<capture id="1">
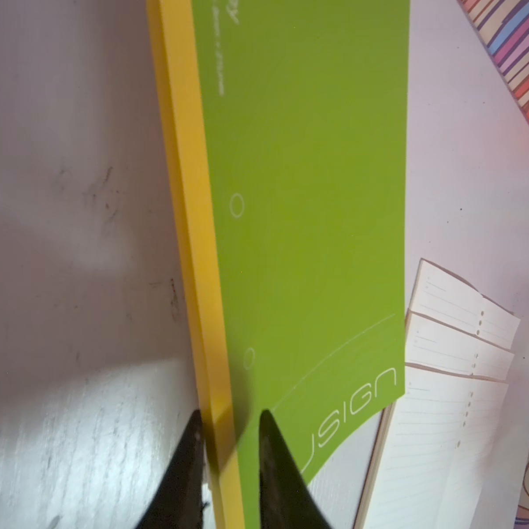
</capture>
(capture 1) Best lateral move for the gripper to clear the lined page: left.
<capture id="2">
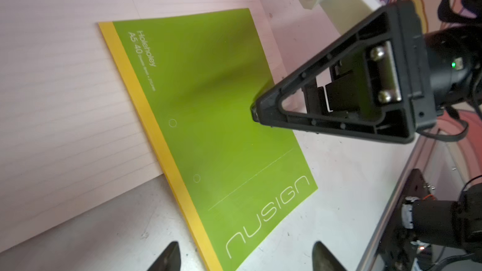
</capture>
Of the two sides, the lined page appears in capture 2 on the left.
